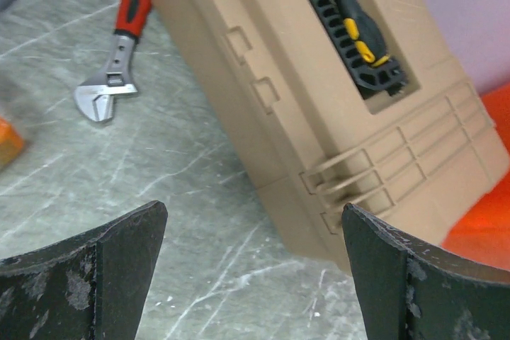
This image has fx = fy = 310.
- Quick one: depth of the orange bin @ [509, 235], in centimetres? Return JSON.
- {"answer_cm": 41.6}
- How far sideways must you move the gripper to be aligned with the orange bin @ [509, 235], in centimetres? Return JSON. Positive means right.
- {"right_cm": 34.1}
